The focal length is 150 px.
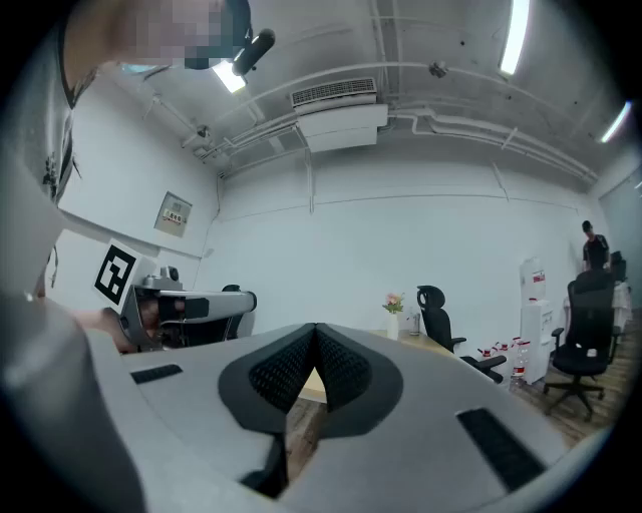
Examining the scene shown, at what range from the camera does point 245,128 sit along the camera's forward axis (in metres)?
1.705

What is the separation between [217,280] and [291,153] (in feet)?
7.238

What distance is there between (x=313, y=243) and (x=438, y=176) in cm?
178.0

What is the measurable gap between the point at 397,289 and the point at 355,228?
750mm

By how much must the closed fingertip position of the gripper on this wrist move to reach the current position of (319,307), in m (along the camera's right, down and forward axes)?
(0.015, 0.533, 1.368)

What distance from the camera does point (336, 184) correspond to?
1823mm

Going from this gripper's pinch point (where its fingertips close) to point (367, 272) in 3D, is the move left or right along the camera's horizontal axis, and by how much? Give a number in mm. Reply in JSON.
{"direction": "right", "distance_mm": 491}

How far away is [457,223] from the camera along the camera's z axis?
129.0 cm

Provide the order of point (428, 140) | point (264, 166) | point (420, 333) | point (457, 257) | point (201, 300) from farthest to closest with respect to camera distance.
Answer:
point (264, 166) → point (428, 140) → point (457, 257) → point (420, 333) → point (201, 300)

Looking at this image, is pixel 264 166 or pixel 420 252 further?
pixel 264 166

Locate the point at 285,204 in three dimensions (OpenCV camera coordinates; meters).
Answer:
(-0.441, -0.592, 1.935)

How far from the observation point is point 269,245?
1.830 meters

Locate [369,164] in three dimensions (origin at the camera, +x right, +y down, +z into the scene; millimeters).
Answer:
(673, -1119, 1789)

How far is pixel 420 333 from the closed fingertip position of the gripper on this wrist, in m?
1.446

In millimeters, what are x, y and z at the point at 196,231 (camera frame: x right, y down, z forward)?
(-1862, -266, 1924)

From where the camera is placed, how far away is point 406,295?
1.281 m

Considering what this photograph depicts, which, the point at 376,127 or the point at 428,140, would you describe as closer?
the point at 376,127

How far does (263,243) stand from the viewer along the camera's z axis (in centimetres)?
186.6

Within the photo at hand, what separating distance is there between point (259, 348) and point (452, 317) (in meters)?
1.771

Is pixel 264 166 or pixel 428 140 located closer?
pixel 428 140

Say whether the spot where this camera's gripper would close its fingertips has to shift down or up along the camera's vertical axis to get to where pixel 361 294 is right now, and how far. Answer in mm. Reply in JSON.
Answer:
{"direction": "down", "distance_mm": 381}

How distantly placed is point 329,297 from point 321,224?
80.3 centimetres

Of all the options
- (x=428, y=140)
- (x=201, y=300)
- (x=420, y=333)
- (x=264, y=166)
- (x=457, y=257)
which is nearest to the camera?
(x=201, y=300)

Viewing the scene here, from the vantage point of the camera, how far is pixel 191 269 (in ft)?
5.927

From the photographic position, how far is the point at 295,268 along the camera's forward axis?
1.658m

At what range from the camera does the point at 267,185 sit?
84.23 inches

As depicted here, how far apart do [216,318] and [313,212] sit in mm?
1736
